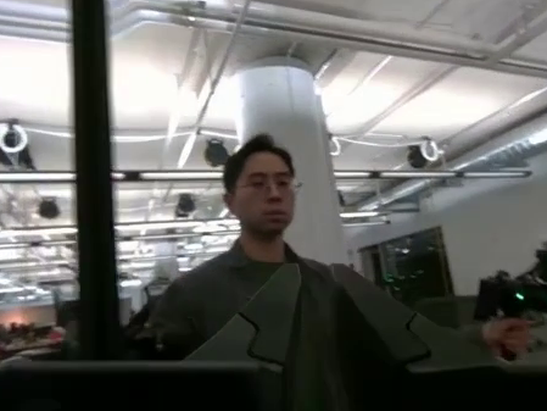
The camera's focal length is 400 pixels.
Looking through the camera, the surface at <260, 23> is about nine feet away.
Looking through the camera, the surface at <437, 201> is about nineteen feet away.
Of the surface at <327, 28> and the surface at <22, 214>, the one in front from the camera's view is the surface at <327, 28>.
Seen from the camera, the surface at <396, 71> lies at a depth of twelve feet.
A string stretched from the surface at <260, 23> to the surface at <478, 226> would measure fourteen feet.
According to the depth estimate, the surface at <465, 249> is eighteen feet from the camera.
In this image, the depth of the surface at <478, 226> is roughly eighteen feet.
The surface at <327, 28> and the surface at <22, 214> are fifteen feet apart.
